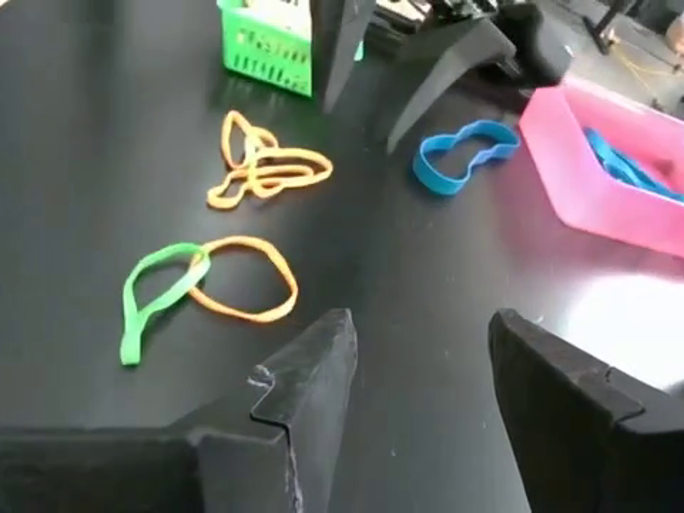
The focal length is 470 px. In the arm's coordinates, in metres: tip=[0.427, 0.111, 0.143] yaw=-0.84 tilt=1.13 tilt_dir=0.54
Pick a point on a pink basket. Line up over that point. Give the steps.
Pink basket: pixel (604, 207)
Where the gripper would land: (288, 496)
Error right in the picture ≈ 0.247 m
Error up in the picture ≈ 0.255 m
Picture right, in the arm's axes = (cos(yaw), sin(yaw)) = (cos(-0.84), sin(-0.84)) = (0.667, -0.745)
Picture up, in the arm's axes = (-sin(yaw), cos(yaw)) = (0.745, 0.667)
Move = error right × picture right + error up × picture up = 0.247 × (0.667, -0.745) + 0.255 × (0.745, 0.667) = (0.355, -0.014) m
Goal = tip + move = (0.427, 0.111) + (0.355, -0.014) = (0.782, 0.097) m
Distance to move = √(0.355² + (-0.014)²) = 0.355 m
Lined up already (within 0.02 m)? 0.355 ≥ 0.02, so no
